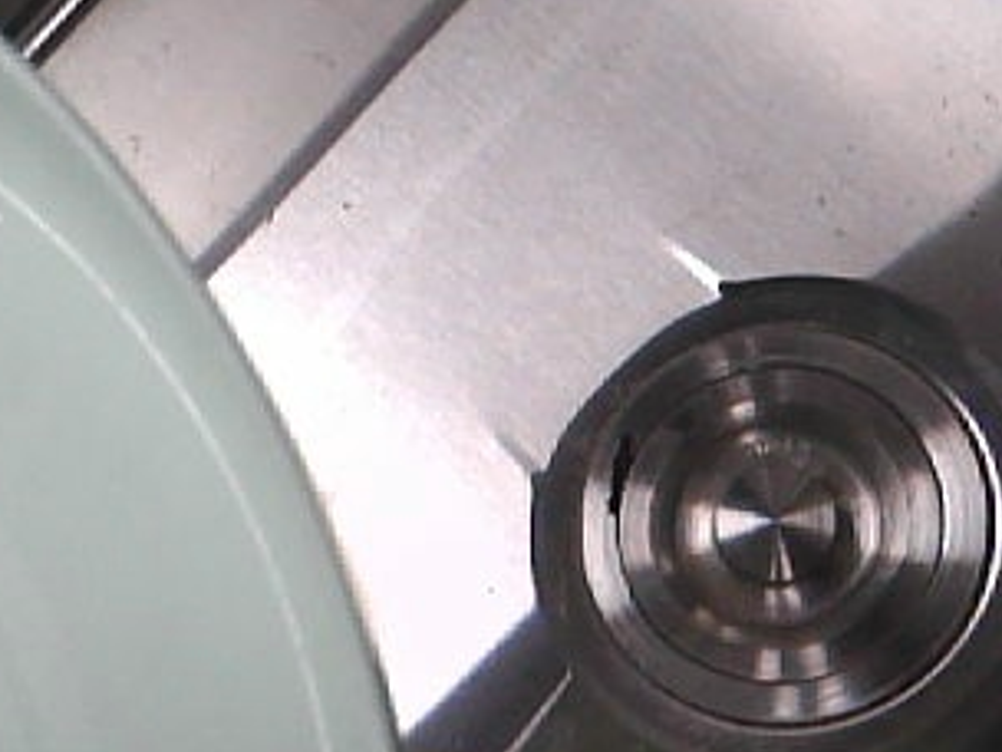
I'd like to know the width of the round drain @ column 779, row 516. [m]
0.132 m
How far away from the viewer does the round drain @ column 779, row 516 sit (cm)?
44.7 cm
